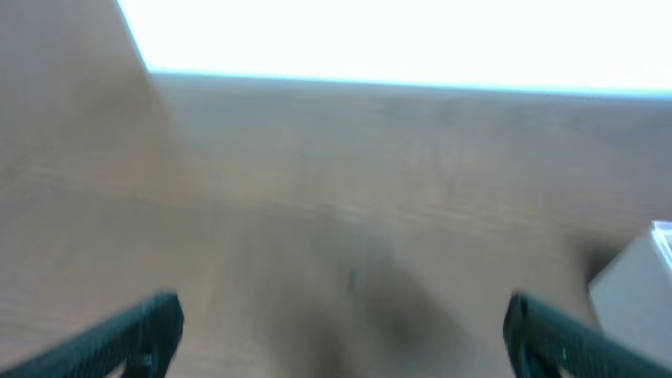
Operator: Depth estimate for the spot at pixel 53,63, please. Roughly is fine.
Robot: 536 mm
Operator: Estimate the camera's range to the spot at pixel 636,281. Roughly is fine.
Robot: 263 mm
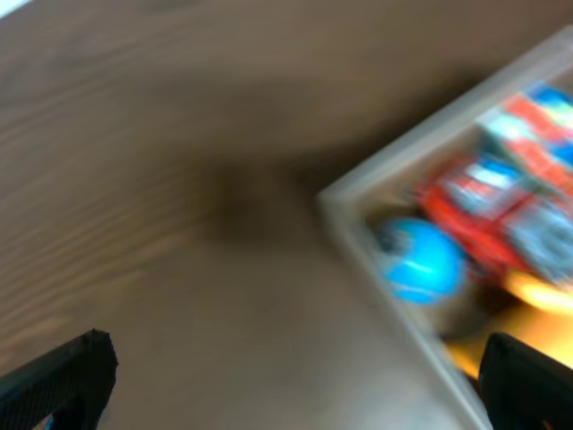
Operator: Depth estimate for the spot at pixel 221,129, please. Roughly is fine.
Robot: 357 mm
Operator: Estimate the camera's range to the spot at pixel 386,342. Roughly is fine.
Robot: 289 mm
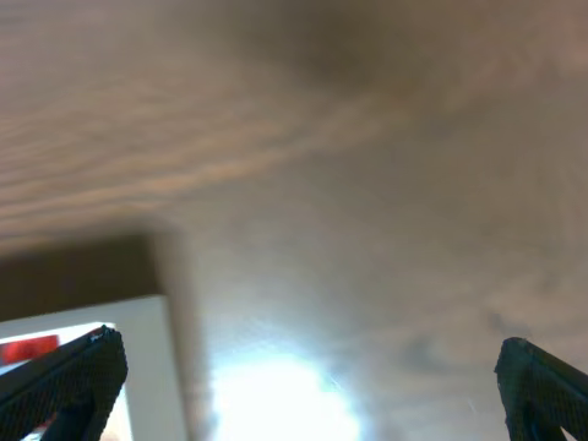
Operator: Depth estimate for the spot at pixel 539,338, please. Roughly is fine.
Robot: 340 mm
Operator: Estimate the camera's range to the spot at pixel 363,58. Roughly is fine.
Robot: 350 mm
